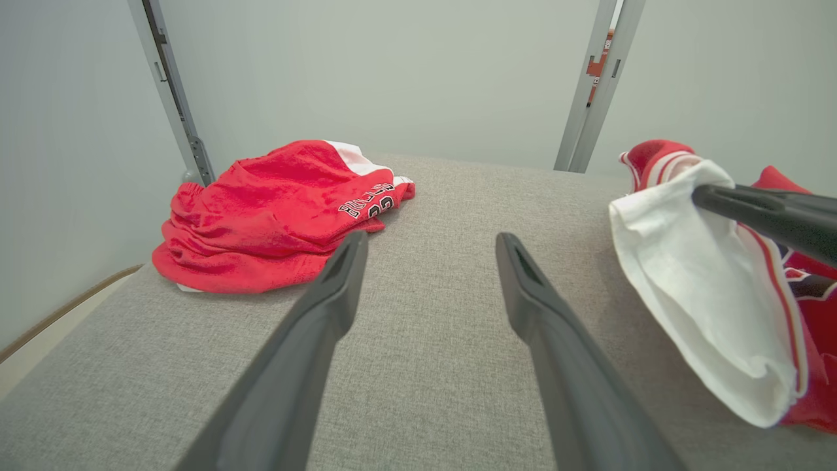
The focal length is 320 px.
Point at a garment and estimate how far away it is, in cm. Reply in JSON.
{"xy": [257, 227], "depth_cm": 24.8}
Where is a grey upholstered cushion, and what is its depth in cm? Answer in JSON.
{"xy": [431, 400], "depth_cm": 19.2}
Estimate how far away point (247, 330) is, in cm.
22.5
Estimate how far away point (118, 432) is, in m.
0.17
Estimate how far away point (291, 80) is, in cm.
75.5
